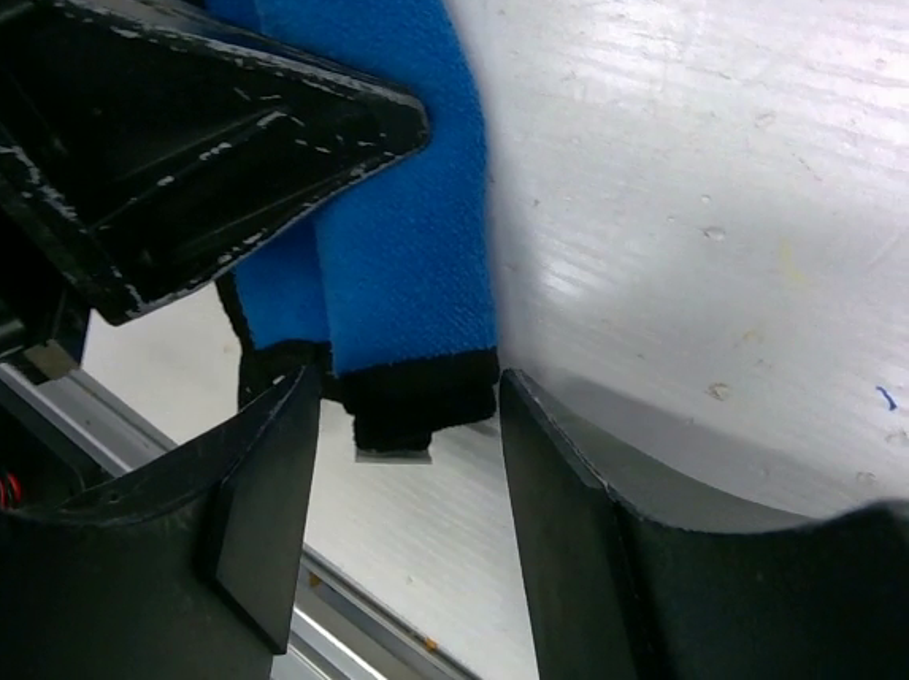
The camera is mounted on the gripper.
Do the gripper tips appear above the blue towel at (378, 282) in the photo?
No.
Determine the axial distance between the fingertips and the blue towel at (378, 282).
Close to 26 mm.
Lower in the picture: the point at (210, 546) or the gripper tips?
The point at (210, 546) is lower in the picture.
